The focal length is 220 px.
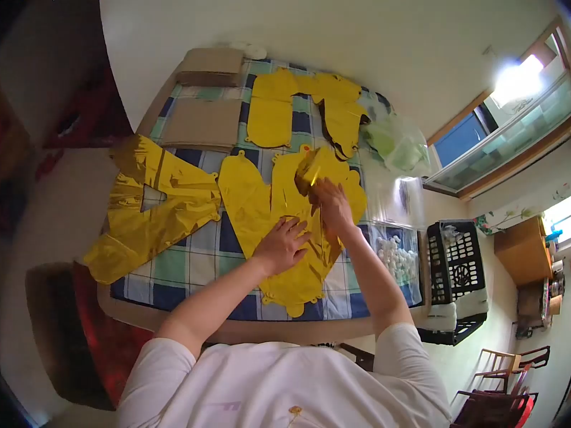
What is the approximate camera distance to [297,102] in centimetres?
65.3

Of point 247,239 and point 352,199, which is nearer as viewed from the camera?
point 247,239

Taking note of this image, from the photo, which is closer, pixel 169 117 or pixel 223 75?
pixel 169 117

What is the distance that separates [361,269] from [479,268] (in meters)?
0.679

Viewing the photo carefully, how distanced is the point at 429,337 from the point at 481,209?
86.87 inches

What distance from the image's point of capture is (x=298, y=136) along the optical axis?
0.598 meters

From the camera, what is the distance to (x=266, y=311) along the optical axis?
1.393 ft

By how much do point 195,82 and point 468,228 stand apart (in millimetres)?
1151

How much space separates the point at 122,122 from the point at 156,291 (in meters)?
0.976

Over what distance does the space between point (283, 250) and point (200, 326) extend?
219mm

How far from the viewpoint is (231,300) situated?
1.181 feet

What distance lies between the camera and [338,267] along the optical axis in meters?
0.506

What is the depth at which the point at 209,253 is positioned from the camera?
0.434 m

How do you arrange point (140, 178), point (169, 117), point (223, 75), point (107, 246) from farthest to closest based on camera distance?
point (223, 75), point (169, 117), point (140, 178), point (107, 246)

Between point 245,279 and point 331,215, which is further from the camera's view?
point 331,215

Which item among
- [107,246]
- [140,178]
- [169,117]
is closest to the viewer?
[107,246]

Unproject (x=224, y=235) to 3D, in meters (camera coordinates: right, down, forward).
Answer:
(-0.130, 0.047, 0.458)

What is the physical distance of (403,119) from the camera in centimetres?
56.7

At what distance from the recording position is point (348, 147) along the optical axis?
0.629 meters

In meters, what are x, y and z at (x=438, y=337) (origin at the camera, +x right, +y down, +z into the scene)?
(0.496, 0.406, 0.499)

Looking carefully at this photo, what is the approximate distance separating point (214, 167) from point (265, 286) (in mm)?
299

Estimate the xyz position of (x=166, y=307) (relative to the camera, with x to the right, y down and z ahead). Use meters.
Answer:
(-0.245, 0.192, 0.371)

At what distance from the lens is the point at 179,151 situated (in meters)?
0.493
